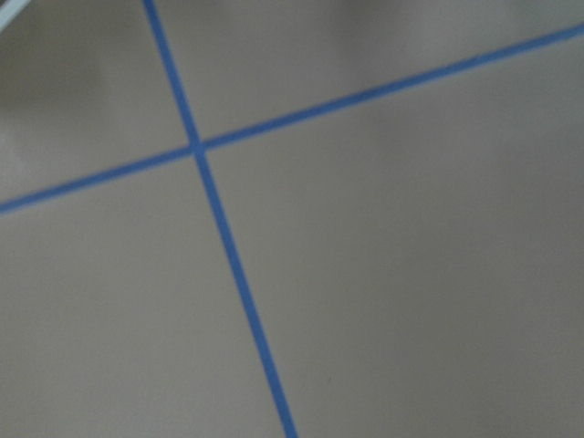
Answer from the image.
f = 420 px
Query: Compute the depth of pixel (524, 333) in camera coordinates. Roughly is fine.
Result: About 0.36 metres from the camera.
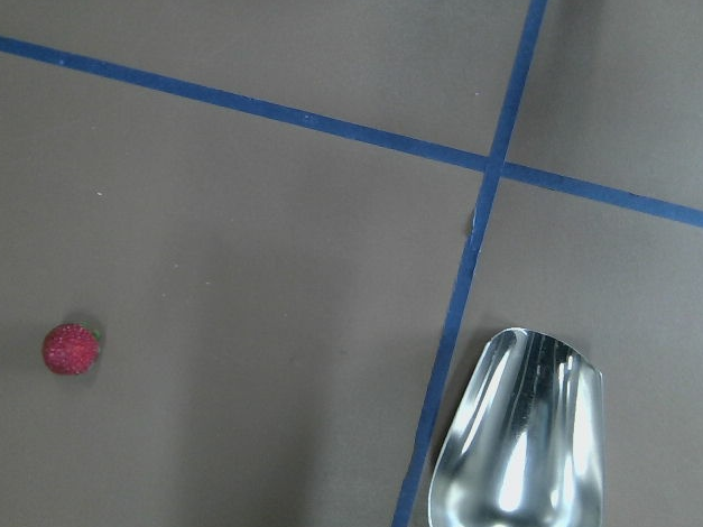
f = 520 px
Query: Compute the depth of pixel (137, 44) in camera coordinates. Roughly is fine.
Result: About 0.33 metres from the camera.
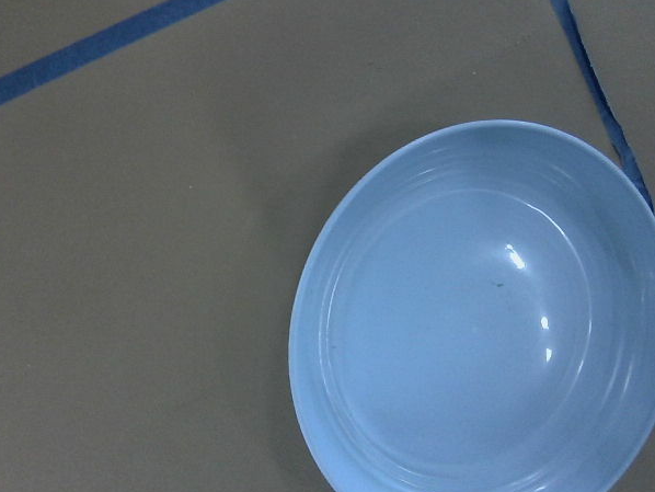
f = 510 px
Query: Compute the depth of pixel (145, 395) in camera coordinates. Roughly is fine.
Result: About 0.22 metres from the camera.
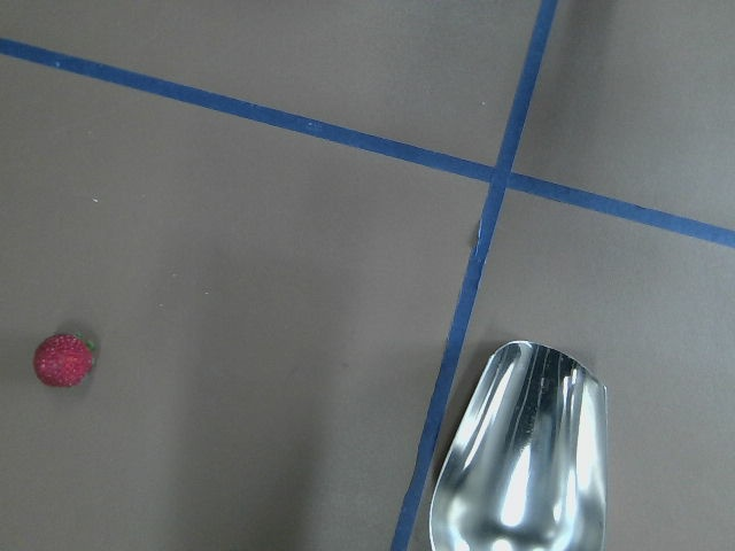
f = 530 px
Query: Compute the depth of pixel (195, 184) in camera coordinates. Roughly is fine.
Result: About 0.33 metres from the camera.
